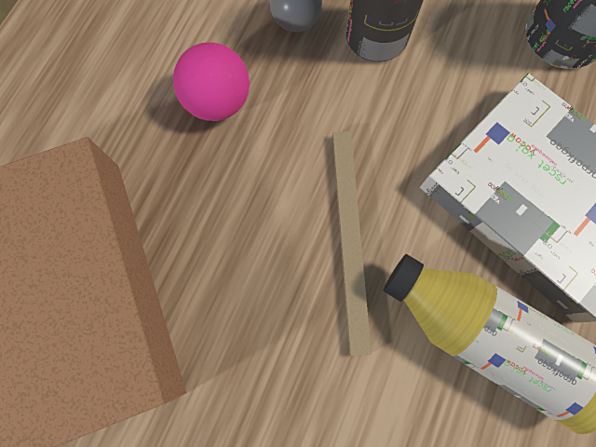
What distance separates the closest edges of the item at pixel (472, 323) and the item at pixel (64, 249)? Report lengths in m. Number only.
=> 0.150
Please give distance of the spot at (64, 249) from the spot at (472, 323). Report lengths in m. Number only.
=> 0.256
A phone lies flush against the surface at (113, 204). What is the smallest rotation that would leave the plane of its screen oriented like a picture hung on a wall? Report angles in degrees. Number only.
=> 0
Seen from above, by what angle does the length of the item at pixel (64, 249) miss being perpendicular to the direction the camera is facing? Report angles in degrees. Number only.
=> 69
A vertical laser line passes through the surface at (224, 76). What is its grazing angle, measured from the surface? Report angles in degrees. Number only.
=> 53
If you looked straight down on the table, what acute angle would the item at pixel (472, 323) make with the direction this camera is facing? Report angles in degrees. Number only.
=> 57
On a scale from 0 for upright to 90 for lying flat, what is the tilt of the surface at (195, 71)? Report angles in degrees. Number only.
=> 69
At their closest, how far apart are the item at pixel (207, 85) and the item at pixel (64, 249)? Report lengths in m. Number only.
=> 0.066
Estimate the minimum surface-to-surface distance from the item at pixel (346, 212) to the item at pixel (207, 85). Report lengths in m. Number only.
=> 0.071
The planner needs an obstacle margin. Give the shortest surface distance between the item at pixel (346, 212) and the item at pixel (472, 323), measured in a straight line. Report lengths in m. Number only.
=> 0.014
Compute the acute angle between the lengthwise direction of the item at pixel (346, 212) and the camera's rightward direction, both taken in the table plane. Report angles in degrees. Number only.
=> 87
